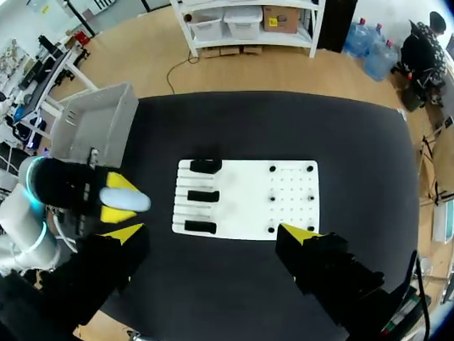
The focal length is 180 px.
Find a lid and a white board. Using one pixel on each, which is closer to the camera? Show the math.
Lid: pixel (242, 13), depth ≈ 111.3 cm
White board: pixel (261, 198), depth ≈ 33.5 cm
Compare the depths: 33.5 < 111.3
Closer: white board
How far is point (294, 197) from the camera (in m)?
0.32
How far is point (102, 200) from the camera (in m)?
0.18
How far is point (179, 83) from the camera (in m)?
1.49
